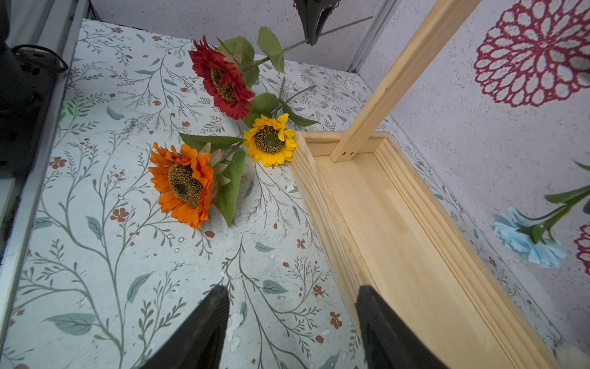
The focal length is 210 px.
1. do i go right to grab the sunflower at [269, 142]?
No
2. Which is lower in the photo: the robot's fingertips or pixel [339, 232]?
The robot's fingertips
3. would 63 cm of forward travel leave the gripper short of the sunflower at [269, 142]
No
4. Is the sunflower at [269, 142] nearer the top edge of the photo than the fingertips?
Yes
